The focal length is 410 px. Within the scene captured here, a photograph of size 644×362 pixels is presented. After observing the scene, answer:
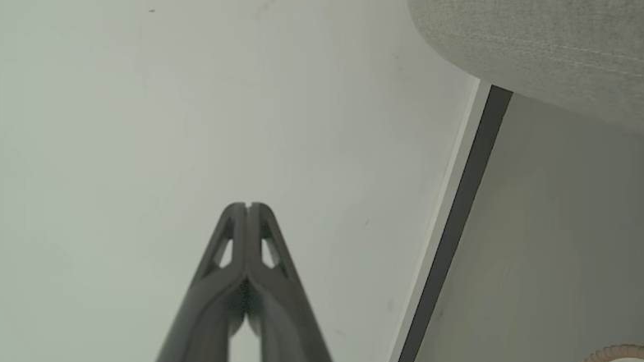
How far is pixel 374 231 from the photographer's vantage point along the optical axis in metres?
0.78

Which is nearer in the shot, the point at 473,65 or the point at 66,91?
the point at 473,65

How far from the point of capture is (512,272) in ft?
2.36

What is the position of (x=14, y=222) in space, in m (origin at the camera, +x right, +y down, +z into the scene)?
(-0.537, 0.071, 0.615)

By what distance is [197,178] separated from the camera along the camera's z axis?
659 mm

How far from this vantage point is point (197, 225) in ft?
2.27

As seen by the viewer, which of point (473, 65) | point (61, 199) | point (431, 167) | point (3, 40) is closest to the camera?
point (473, 65)

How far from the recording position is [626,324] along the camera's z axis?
1.737 ft

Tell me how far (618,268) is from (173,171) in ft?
2.08

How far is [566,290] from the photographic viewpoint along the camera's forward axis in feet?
2.02

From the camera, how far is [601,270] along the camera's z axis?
0.57 meters

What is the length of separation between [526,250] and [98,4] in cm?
75.5

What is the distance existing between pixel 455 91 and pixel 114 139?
0.56 meters

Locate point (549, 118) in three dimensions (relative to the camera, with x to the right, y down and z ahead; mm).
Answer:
(340, -94, 666)

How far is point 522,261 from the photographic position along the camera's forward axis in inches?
27.62

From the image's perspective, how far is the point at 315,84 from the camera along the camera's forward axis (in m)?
0.65

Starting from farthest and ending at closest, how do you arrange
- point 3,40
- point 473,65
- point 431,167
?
1. point 431,167
2. point 3,40
3. point 473,65

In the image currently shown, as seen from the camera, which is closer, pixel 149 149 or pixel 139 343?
pixel 149 149

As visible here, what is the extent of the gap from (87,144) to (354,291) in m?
0.57

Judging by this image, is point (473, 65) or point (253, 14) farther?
point (253, 14)

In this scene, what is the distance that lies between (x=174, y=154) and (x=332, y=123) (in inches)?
10.50

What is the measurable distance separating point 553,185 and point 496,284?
0.20 metres

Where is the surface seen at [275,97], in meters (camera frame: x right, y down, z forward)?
(-0.076, -0.134, 0.637)
